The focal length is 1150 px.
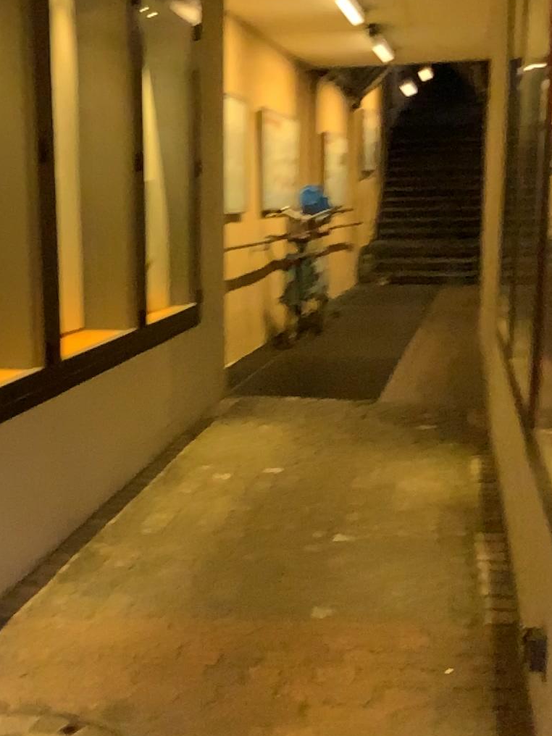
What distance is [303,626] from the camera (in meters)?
3.36

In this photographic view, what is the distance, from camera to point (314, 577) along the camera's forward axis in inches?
149

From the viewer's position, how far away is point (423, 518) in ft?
14.7

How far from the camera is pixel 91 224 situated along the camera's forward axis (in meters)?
4.72

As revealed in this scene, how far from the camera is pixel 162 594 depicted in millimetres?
3579

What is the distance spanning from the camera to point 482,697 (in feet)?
9.50

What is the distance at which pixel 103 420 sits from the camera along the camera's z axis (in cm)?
476
